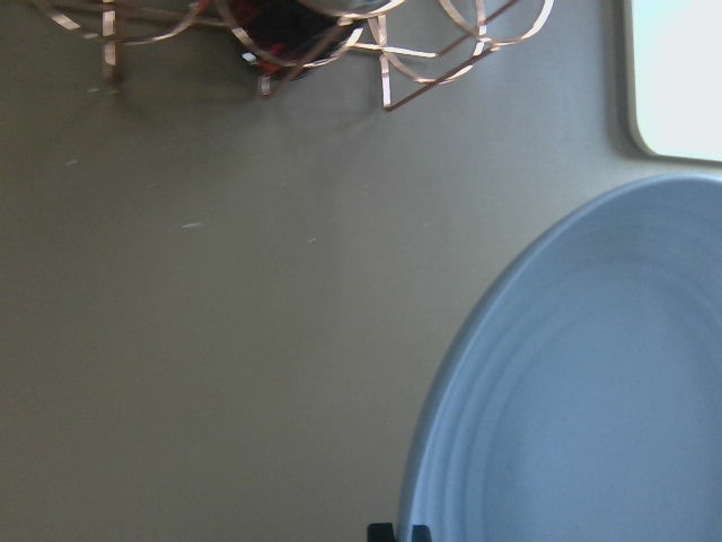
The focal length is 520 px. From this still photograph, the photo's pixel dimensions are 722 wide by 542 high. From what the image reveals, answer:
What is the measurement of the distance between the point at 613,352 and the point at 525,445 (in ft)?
0.169

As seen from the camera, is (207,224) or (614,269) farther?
(207,224)

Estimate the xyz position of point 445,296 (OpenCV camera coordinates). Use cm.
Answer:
(6.3, 1.7, 39.4)

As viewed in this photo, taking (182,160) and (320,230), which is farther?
(320,230)

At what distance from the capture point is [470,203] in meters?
0.408

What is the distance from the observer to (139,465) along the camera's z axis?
0.965 ft

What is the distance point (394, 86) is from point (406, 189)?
74 mm

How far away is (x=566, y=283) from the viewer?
7.65 inches

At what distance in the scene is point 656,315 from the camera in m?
0.212

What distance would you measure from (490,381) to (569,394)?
38mm

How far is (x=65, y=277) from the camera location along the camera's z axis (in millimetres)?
280

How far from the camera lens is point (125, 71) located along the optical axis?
0.296 meters

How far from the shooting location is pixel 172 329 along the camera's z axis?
0.998 feet

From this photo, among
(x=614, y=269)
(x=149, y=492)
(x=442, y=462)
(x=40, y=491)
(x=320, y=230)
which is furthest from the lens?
(x=320, y=230)

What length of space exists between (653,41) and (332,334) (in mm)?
433

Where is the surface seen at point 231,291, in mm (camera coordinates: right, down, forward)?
(-79, 11, 321)

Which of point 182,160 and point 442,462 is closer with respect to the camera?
point 442,462

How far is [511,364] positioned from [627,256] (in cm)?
6.4

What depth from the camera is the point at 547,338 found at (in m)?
0.197

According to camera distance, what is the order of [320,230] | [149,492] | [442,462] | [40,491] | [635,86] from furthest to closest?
[635,86] → [320,230] → [149,492] → [40,491] → [442,462]

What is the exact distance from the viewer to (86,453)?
0.925 ft

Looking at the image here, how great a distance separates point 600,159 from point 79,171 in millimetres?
419

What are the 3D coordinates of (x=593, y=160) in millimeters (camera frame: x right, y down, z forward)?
(209, -102, 472)
